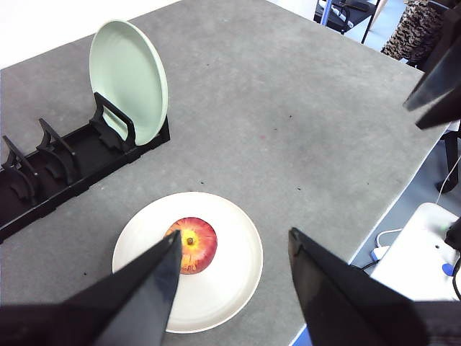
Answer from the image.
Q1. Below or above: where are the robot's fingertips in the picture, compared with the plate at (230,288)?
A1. above

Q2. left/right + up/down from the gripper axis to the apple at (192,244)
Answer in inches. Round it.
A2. left by 2 in and down by 7 in

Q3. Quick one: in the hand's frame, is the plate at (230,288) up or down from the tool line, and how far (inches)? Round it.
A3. down by 9 in

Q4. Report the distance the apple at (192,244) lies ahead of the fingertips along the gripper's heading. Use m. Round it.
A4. 0.26 m

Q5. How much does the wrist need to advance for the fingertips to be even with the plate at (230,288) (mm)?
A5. 242 mm

